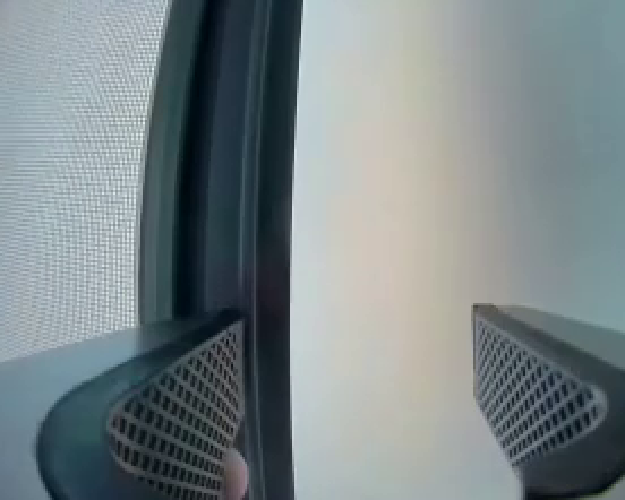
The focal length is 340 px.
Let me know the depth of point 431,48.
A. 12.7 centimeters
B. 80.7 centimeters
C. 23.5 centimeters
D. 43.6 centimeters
A. 12.7 centimeters
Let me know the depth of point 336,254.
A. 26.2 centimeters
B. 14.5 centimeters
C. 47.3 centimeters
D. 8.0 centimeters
B. 14.5 centimeters
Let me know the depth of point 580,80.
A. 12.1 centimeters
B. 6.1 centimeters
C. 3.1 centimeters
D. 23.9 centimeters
A. 12.1 centimeters
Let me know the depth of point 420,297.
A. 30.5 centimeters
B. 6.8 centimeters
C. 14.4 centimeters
C. 14.4 centimeters
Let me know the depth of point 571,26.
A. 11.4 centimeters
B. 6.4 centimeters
A. 11.4 centimeters
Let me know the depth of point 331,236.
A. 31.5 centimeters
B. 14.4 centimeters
B. 14.4 centimeters
